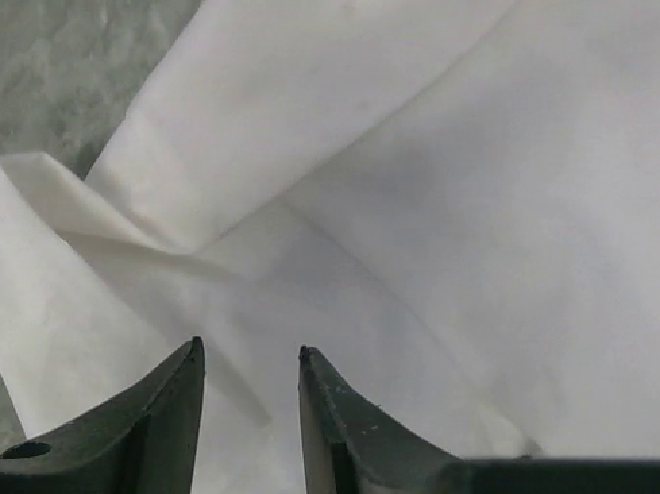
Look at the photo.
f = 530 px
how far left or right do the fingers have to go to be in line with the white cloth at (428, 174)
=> 2.3 in to the right
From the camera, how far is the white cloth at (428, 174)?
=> ~7.1 in
